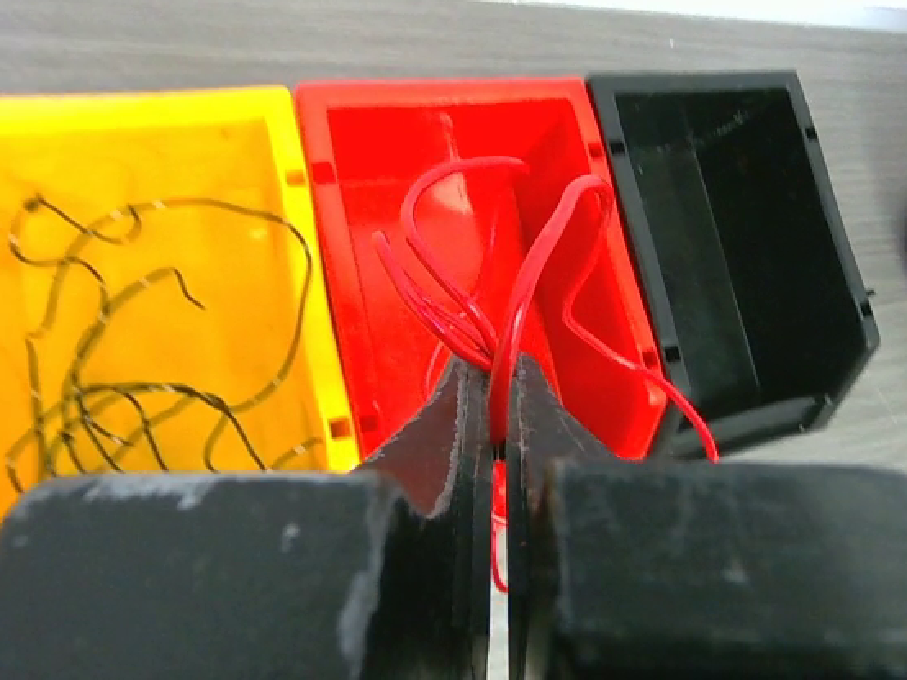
Q1. Suppose the right side of the image were blacked out. Would the part of the yellow bin @ [146, 351] be hidden?
A: no B: yes
A1. A

Q2. Swinging the camera left or right: which one points it more at the black bin @ [758, 299]?
A: right B: left
A2. A

